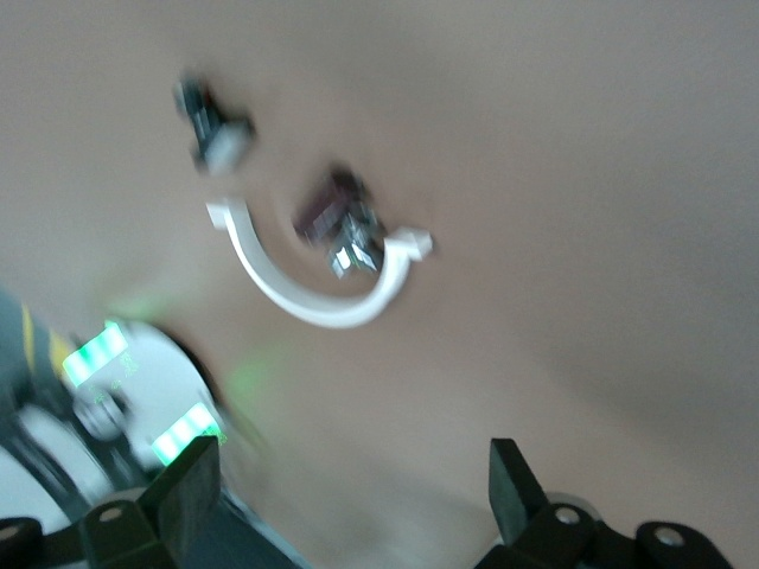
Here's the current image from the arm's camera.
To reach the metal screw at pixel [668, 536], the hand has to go right.
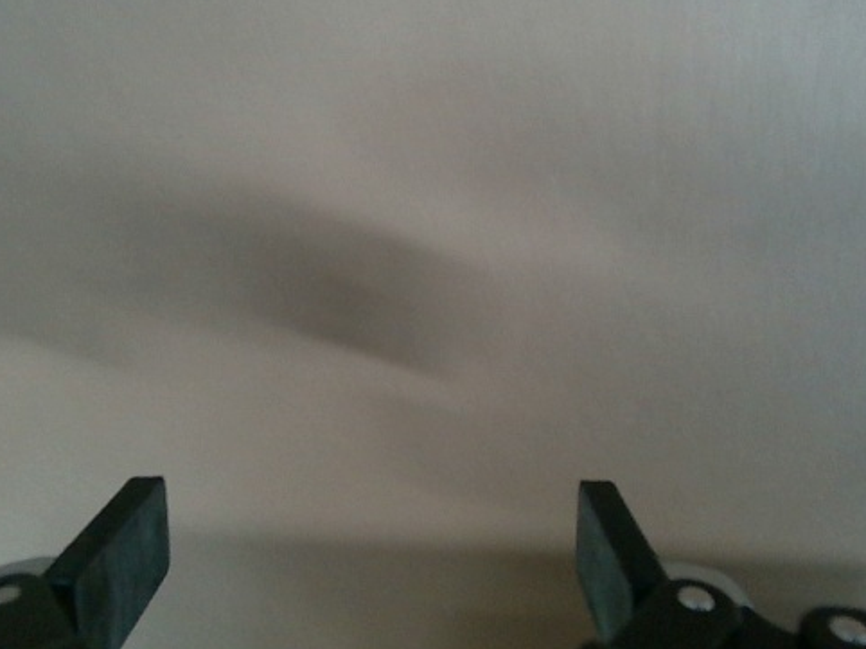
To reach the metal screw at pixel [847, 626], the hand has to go right.
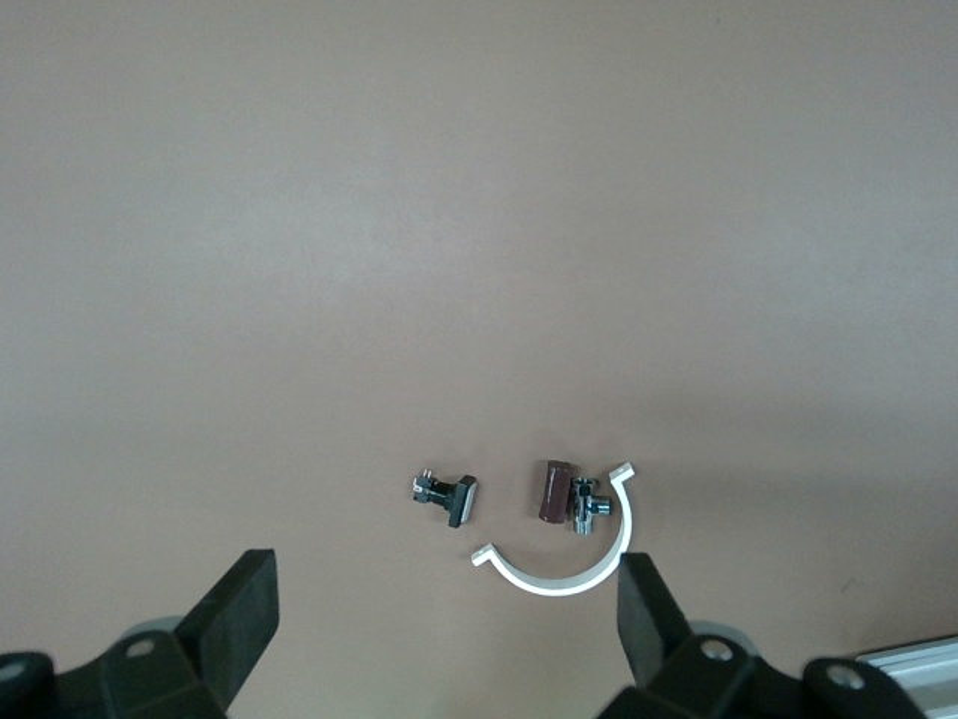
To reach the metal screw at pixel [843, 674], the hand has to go right.
